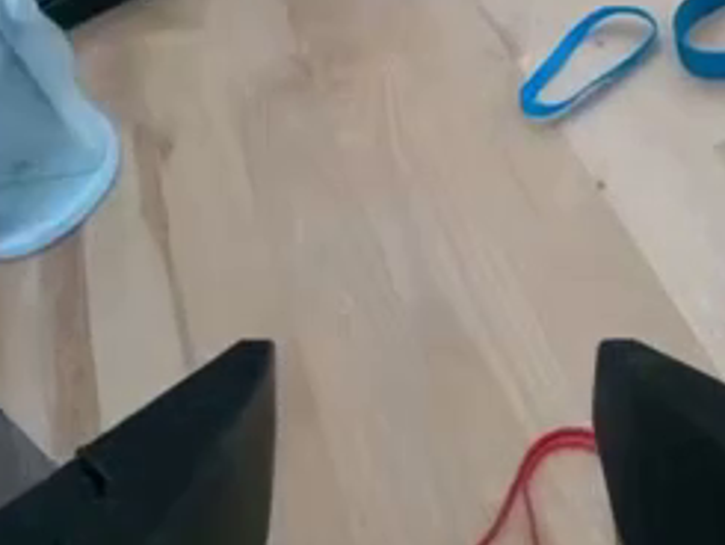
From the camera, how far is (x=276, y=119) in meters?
0.49

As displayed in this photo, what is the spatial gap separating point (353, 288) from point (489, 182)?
75 mm

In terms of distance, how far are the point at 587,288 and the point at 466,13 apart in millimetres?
183

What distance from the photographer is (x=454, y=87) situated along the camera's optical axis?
45.9 cm

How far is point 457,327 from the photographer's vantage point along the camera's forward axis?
381 millimetres

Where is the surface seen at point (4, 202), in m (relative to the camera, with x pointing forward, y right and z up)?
(0.506, -0.191, 0.037)

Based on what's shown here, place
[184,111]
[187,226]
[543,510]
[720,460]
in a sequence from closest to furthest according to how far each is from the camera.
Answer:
[720,460]
[543,510]
[187,226]
[184,111]

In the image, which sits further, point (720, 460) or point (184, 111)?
point (184, 111)

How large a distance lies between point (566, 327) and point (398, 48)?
193 millimetres

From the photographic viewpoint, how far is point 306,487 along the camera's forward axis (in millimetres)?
365

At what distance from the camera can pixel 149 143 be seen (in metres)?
0.52

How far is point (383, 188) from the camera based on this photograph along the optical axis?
0.44 m

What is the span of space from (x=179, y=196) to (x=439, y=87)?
0.14 m

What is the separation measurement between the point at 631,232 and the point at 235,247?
179mm

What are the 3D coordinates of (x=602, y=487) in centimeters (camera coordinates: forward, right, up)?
(32.8, 8.0, -7.1)

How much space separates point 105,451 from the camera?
0.08 meters

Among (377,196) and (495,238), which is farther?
(377,196)

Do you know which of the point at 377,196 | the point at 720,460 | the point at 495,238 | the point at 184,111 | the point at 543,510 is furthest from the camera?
the point at 184,111

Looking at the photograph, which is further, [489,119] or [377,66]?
[377,66]

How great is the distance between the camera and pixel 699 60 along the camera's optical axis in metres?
0.41

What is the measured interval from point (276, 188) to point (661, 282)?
0.616 feet

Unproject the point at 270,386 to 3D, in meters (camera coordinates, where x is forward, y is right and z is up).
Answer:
(0.098, -0.009, -0.011)

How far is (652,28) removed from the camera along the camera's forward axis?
1.418 feet
